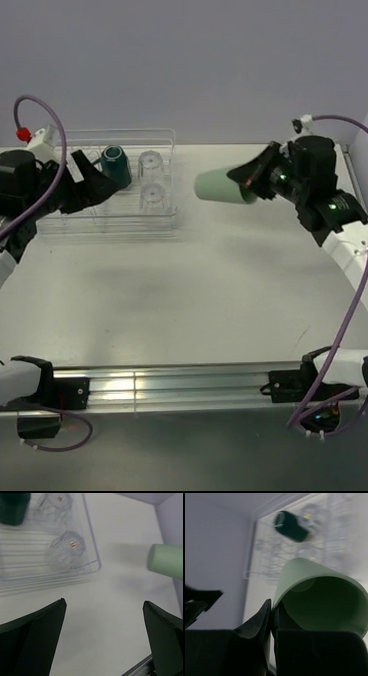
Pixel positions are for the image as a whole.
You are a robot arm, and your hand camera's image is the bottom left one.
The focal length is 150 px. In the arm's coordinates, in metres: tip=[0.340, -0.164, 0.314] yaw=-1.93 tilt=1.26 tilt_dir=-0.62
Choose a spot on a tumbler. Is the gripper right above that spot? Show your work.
Tumbler: pixel (68, 546)
Spot straight below the gripper: (34, 618)
Error right in the image: about 0.025 m
Error up in the image: about 0.160 m
Image right, in the arm's axes = (cos(yaw), sin(yaw)) = (cos(-1.93), sin(-1.93)) = (-0.352, -0.936)
Image up, in the arm's axes = (-sin(yaw), cos(yaw)) = (0.936, -0.352)
Move = error right * image right + error up * image up = 0.025 * (-0.352, -0.936) + 0.160 * (0.936, -0.352) = (0.141, -0.080) m
New position = tip + move = (0.340, -0.164) + (0.141, -0.080) = (0.481, -0.244) m
Distance to move = sqrt(0.141^2 + (-0.080)^2) = 0.162 m
Lined up (within 0.02 m)? 0.162 >= 0.02, so no
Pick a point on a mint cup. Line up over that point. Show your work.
Mint cup: pixel (179, 564)
Spot straight below the gripper: (34, 618)
Error right in the image: about 0.203 m
Error up in the image: about 0.107 m
Image right, in the arm's axes = (cos(yaw), sin(yaw)) = (cos(-1.93), sin(-1.93)) = (-0.352, -0.936)
Image up, in the arm's axes = (-sin(yaw), cos(yaw)) = (0.936, -0.352)
Move = error right * image right + error up * image up = 0.203 * (-0.352, -0.936) + 0.107 * (0.936, -0.352) = (0.029, -0.228) m
New position = tip + move = (0.340, -0.164) + (0.029, -0.228) = (0.369, -0.392) m
Distance to move = sqrt(0.029^2 + (-0.228)^2) = 0.230 m
Lined up before the move (within 0.02 m)? 0.230 >= 0.02, so no
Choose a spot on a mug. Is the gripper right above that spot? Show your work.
Mug: pixel (7, 506)
Spot straight below the gripper: (34, 618)
Error right in the image: about -0.103 m
Error up in the image: about 0.211 m
Image right, in the arm's axes = (cos(yaw), sin(yaw)) = (cos(-1.93), sin(-1.93)) = (-0.352, -0.936)
Image up, in the arm's axes = (-sin(yaw), cos(yaw)) = (0.936, -0.352)
Move = error right * image right + error up * image up = -0.103 * (-0.352, -0.936) + 0.211 * (0.936, -0.352) = (0.234, 0.022) m
New position = tip + move = (0.340, -0.164) + (0.234, 0.022) = (0.574, -0.142) m
Distance to move = sqrt(0.234^2 + 0.022^2) = 0.235 m
Lined up (within 0.02 m)? 0.235 >= 0.02, so no
